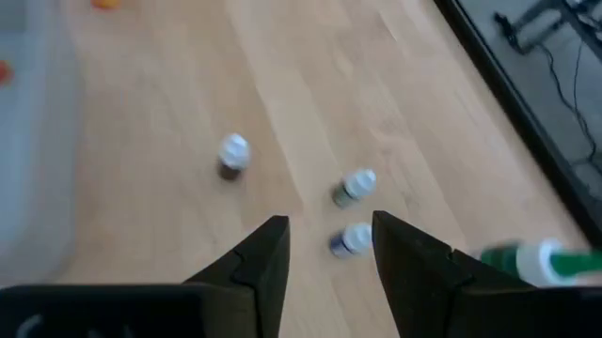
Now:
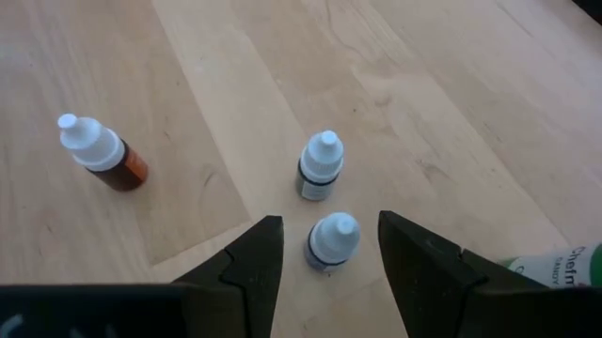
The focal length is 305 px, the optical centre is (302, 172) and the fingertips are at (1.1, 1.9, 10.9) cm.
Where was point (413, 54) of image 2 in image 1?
[404, 122]
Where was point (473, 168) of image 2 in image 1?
[431, 202]
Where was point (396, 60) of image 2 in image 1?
[395, 124]
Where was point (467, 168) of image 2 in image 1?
[428, 202]
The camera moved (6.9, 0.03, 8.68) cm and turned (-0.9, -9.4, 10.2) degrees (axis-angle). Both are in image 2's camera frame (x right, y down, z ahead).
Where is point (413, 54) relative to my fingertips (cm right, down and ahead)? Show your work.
In image 1: (404, 122)
Lens distortion: small
Without the rotation = (404, 122) rotated by (0.9, 9.4, -10.2) degrees = (452, 90)
Disparity in x = 452 - 413 = 39 px
Pixels from centre = 452 - 302 = 150 px
Depth = (focal length * move right - pixels from centre * move ahead) / disparity = (305 * 6.9 - 150 * 8.68) / 39 = (2104.5 - 1302) / 39 = 802.5 / 39 = 20.6 cm
Right of the camera = (x - centre x) * depth / focal length = (413 - 302) * 20.6 / 305 = 7.5 cm
Down from the camera = (y - centre y) * depth / focal length = (54 - 172) * 20.6 / 305 = -8.0 cm
From the fingertips = (right, down, depth) - fingertips = (7.5, -8.0, 20.6) - (1.1, 1.9, 10.9) = (6.4, -9.9, 9.7) cm
Would the fingertips close on that exact spot? no
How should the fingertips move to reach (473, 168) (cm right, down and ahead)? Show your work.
In image 1: (431, 202)
Lens distortion: small
Without the rotation = (431, 202) rotated by (0.9, 9.4, -10.2) degrees = (498, 170)
Disparity in x = 498 - 473 = 25 px
Pixels from centre = 498 - 302 = 196 px
Depth = (focal length * move right - pixels from centre * move ahead) / disparity = (305 * 6.9 - 196 * 8.68) / 25 = (2104.5 - 1701.28) / 25 = 403.22 / 25 = 16.1 cm
Right of the camera = (x - centre x) * depth / focal length = (473 - 302) * 16.1 / 305 = 9.0 cm
Down from the camera = (y - centre y) * depth / focal length = (168 - 172) * 16.1 / 305 = -0.2 cm
From the fingertips = (right, down, depth) - fingertips = (9.0, -0.2, 16.1) - (1.1, 1.9, 10.9) = (7.9, -2.1, 5.2) cm
Would the fingertips close on that exact spot? no
